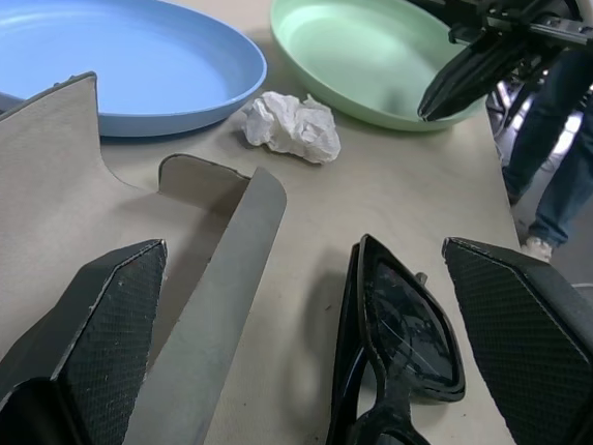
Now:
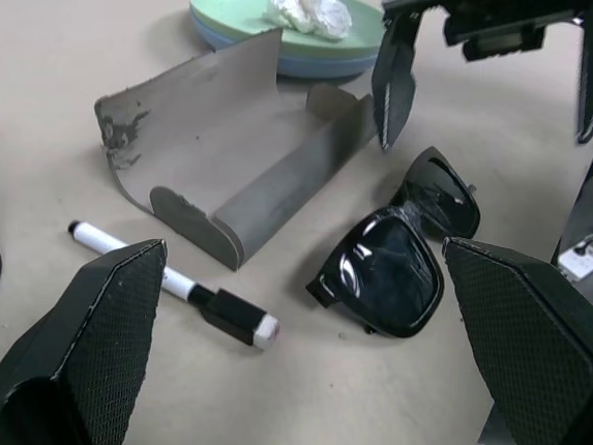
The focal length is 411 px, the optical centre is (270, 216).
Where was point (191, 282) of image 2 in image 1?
out of view
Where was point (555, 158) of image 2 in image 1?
[474, 197]
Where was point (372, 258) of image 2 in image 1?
out of view
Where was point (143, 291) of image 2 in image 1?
on the gripper
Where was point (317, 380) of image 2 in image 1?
out of view
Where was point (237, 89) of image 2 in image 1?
[32, 190]
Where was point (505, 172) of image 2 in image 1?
[440, 233]
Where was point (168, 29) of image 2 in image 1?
out of view
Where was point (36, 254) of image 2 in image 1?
out of view
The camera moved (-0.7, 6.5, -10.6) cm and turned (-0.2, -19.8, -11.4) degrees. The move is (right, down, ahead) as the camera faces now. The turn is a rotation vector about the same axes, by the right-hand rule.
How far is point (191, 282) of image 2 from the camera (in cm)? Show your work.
Match in image 1: out of view, so can't triangulate
Estimated depth ≈ 17.9 cm
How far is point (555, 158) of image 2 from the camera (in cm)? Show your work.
Match in image 1: (474, 197)
Lens distortion: small
Corrected for the turn = (474, 197) rotated by (0.2, 19.8, 11.4) degrees = (697, 259)
Disparity in x = 697 - 555 = 142 px
Pixels from centre = 697 - 270 = 427 px
Depth = (focal length * move right - pixels from centre * move ahead) / disparity = (411 * (-0.7) - 427 * (-10.6)) / 142 = (-287.7 - (-4526.2)) / 142 = 4238.5 / 142 = 29.8 cm
